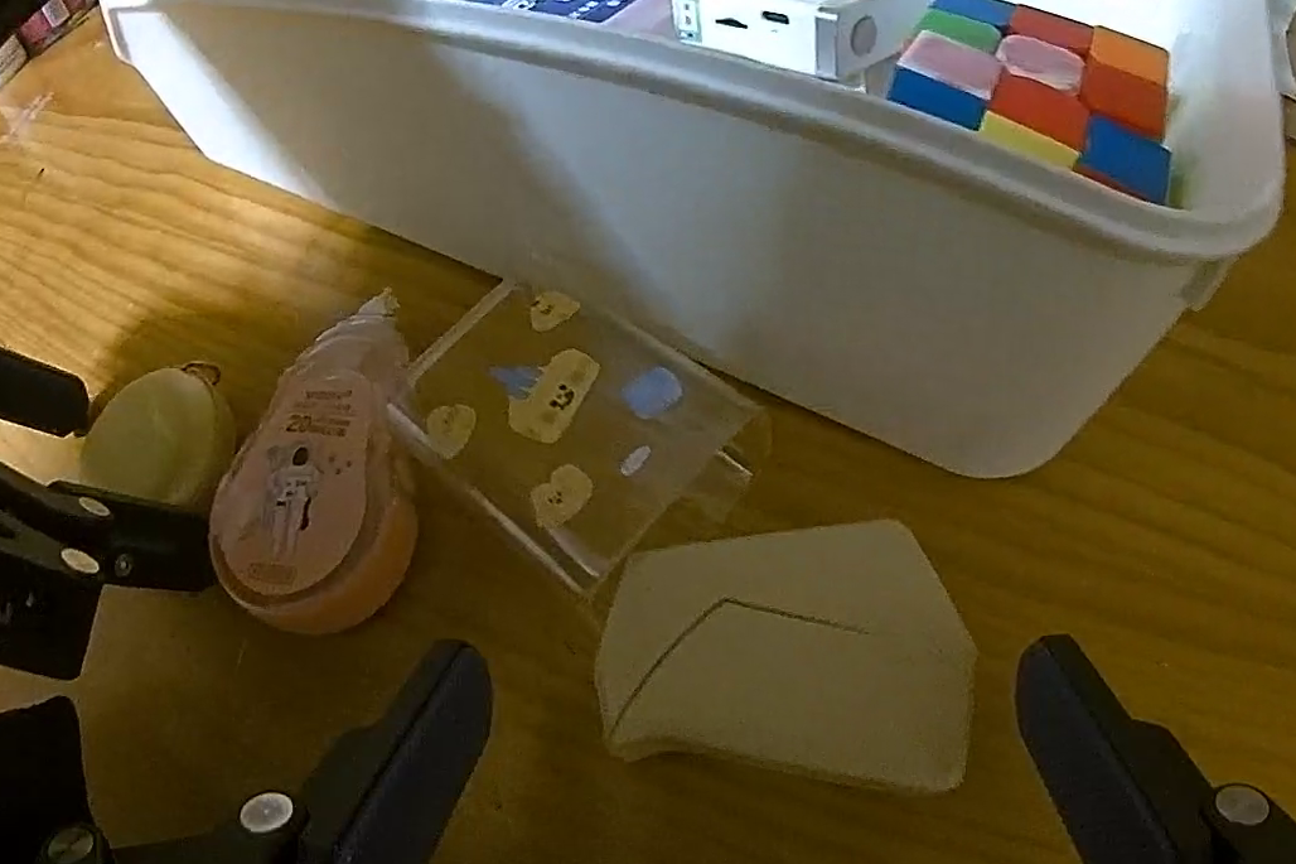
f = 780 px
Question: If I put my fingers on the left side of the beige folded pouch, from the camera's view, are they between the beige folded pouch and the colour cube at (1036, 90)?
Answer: No.

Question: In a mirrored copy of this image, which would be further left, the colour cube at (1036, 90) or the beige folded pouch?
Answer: The colour cube.

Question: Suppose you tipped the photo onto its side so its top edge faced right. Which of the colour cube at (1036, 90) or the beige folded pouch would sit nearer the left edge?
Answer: The beige folded pouch.

